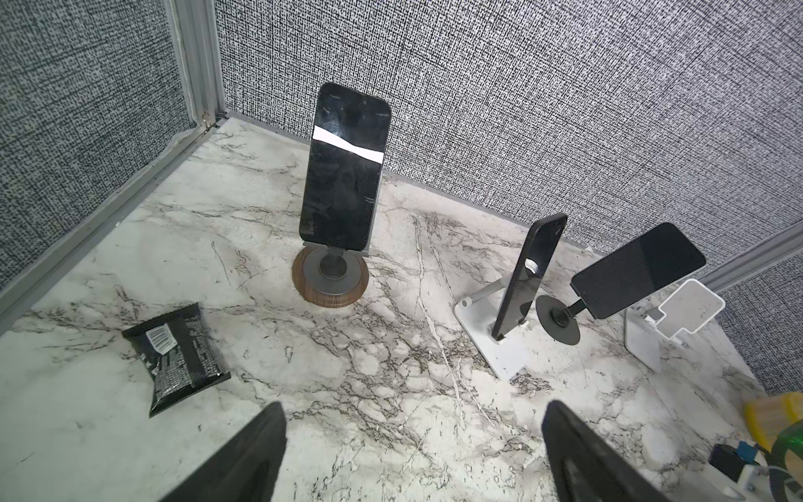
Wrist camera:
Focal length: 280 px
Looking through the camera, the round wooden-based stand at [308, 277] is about 13.1 inches away.
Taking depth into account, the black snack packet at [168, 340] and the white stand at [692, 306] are 27.6 inches apart.
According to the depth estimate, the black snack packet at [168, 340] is 9.3 inches from the camera.
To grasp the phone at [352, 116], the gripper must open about 2.8 inches.
